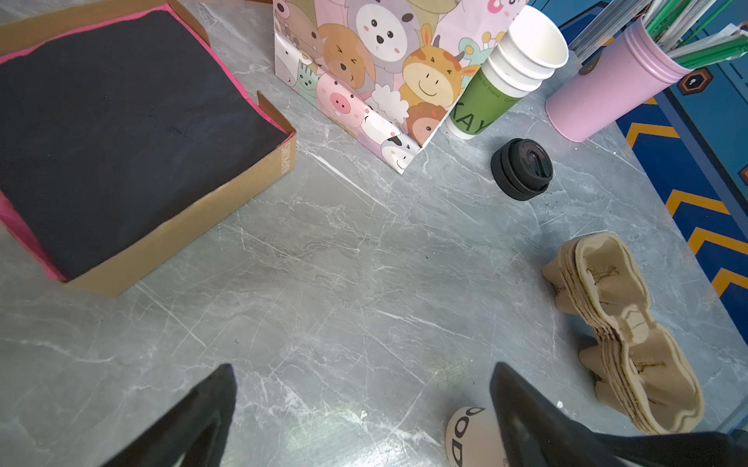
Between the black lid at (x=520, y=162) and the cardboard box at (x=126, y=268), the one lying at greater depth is the black lid.
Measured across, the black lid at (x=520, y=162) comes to 91 mm.
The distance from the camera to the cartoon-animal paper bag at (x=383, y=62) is 247 mm.
